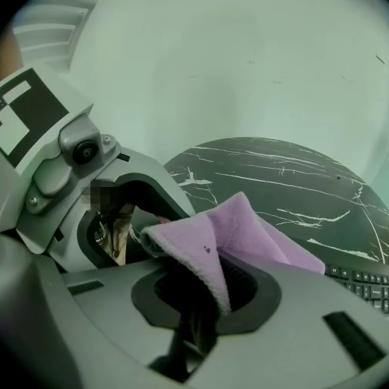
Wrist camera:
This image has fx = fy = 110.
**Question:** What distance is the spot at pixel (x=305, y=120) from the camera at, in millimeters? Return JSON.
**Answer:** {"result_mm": 336}

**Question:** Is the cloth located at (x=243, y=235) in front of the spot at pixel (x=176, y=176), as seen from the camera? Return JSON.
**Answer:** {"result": true}

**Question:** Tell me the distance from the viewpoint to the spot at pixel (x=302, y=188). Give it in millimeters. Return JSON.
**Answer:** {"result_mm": 191}

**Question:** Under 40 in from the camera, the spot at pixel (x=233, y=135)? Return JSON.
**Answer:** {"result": true}

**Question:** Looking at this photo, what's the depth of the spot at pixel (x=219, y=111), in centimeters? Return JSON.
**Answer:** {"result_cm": 46.4}

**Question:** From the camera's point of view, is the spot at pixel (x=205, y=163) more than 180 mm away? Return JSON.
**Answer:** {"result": true}

